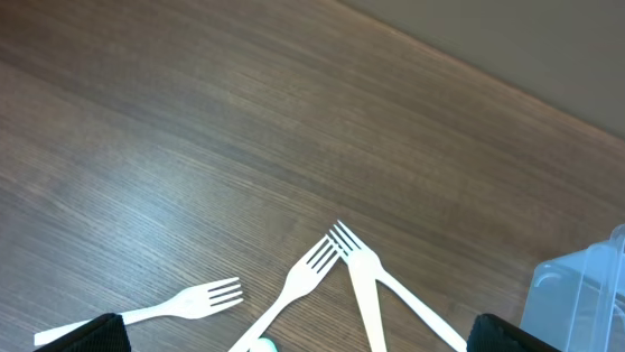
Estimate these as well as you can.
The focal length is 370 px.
What advance is still needed to bring the fingertips level with the container located at column 590, row 314?
[1] 7.6 cm
[2] 13.2 cm
[3] 23.0 cm
[4] 39.9 cm
2
How big is the sideways gap from the hand to the long fork located at column 305, row 276, and which way? Report lengths in cm.
Right 0.3 cm
Before grasping the container located at column 590, row 314, should you move the gripper right?
[1] No
[2] Yes
2
